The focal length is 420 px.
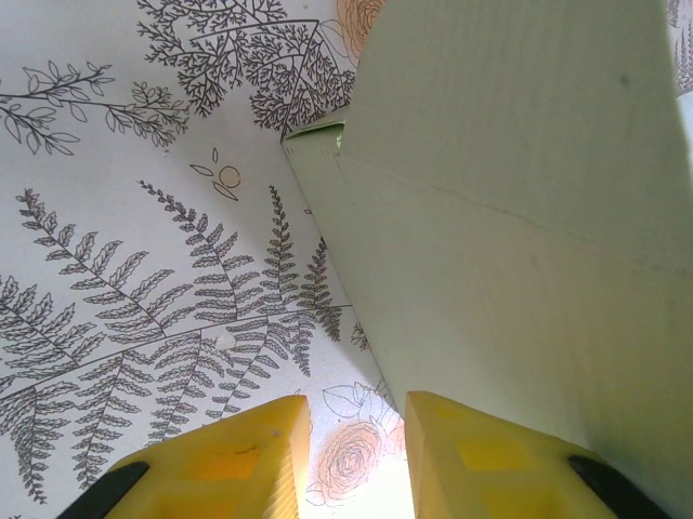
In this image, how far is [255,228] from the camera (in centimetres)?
15.1

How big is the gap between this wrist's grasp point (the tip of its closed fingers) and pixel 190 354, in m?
0.075

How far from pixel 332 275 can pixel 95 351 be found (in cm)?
8.8

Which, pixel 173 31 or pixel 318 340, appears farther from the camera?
pixel 318 340

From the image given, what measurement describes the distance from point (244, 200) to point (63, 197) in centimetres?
5.3

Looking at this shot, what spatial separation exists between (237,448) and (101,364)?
0.258 feet

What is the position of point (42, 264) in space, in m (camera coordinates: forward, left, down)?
(0.114, 0.084, 0.001)

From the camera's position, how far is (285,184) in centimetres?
15.6

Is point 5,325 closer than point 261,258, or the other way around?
point 5,325

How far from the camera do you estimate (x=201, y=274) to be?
0.142 meters

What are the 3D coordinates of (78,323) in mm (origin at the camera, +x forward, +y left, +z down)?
(121, 79, 18)

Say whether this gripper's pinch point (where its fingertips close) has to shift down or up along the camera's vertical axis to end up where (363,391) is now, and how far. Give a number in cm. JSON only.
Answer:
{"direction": "down", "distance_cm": 2.7}

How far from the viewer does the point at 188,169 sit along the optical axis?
13.4cm

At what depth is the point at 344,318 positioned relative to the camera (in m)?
0.183

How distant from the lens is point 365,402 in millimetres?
199

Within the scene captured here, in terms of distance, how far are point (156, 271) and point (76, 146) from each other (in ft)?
0.137

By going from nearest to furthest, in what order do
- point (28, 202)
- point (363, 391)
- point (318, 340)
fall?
1. point (28, 202)
2. point (318, 340)
3. point (363, 391)

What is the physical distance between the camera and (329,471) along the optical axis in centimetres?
19.0

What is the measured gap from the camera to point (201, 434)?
0.073 m

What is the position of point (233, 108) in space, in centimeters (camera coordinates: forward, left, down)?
(14.1, 3.9, -5.1)

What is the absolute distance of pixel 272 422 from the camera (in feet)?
0.254

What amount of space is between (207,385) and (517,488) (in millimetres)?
117

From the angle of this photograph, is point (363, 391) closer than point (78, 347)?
No

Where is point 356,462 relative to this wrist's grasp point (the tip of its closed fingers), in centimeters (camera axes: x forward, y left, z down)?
(10.7, -0.1, 6.2)

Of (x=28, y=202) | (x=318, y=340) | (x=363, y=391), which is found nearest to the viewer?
(x=28, y=202)

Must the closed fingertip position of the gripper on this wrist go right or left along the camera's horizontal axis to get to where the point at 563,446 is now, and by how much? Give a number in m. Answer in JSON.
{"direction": "right", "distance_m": 0.032}
